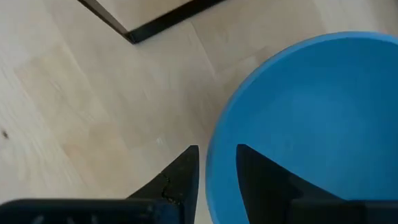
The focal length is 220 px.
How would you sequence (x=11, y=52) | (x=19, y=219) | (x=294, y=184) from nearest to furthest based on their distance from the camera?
(x=19, y=219), (x=294, y=184), (x=11, y=52)

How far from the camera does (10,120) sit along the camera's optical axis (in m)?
0.172

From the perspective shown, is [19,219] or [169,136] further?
[169,136]

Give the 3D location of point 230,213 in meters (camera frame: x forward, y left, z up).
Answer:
(0.135, -0.019, -0.062)

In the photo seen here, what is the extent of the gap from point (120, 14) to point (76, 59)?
49 mm

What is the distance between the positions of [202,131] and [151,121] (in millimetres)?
42

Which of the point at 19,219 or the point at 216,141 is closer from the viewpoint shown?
the point at 19,219

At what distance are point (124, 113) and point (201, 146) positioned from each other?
0.068 metres

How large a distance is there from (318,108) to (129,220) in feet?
0.566

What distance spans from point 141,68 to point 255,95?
0.089 m

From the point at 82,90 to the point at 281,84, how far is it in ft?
0.496

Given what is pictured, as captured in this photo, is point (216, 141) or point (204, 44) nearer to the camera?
point (216, 141)

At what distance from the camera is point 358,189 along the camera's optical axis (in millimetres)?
170

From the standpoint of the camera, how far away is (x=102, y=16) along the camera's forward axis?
16.9 centimetres

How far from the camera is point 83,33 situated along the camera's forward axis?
0.555 feet

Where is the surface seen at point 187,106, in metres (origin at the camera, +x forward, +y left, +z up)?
(0.180, 0.009, 0.005)

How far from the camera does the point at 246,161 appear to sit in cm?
8.9

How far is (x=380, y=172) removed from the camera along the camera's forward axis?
165 millimetres

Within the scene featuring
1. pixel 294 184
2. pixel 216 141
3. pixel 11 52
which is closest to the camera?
pixel 294 184

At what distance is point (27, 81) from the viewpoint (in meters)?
0.170

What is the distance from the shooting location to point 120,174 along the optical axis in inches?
7.17

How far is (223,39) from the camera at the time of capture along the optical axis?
17.6 cm

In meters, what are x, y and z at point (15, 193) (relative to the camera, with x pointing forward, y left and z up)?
(0.179, 0.153, -0.068)
